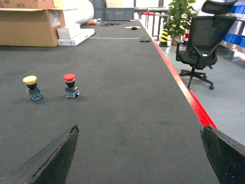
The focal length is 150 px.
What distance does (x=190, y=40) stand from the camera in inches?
76.72

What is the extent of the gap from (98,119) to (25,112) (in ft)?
0.750

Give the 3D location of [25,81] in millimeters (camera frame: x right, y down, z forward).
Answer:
(-312, -46, 480)

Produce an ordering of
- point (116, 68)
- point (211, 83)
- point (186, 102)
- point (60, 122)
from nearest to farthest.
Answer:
point (60, 122)
point (186, 102)
point (116, 68)
point (211, 83)

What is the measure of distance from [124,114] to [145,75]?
0.317 meters

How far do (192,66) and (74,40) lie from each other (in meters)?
1.754

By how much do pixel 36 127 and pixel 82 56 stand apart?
24.69 inches

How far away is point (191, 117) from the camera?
1.489 ft

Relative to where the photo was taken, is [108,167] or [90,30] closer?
[108,167]

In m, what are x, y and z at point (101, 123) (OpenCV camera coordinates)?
(-0.066, 0.077, 0.426)

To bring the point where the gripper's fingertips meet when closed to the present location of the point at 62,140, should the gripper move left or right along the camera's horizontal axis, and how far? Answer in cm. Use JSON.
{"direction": "left", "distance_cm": 4.2}

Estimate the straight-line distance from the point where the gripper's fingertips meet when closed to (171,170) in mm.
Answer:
261

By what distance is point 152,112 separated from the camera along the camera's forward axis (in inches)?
18.61

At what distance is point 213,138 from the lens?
8.9 cm

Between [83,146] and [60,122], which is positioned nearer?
[83,146]

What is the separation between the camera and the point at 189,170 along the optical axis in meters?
0.311

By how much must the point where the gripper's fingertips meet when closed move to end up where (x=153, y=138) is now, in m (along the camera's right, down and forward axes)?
(0.061, 0.084, 0.280)

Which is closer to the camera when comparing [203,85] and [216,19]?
[216,19]

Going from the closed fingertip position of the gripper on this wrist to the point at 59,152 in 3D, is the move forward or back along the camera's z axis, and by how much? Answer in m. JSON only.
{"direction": "back", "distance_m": 0.026}

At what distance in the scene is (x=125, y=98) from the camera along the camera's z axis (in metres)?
0.541

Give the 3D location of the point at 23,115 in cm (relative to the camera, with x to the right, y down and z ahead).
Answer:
(-29.8, 6.0, 45.1)

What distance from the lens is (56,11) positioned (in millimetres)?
1126

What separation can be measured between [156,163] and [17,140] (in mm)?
334

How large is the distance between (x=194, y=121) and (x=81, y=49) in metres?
0.916

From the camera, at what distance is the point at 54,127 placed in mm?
411

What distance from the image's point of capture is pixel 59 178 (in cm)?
7.8

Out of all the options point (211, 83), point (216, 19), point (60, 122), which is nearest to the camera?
point (60, 122)
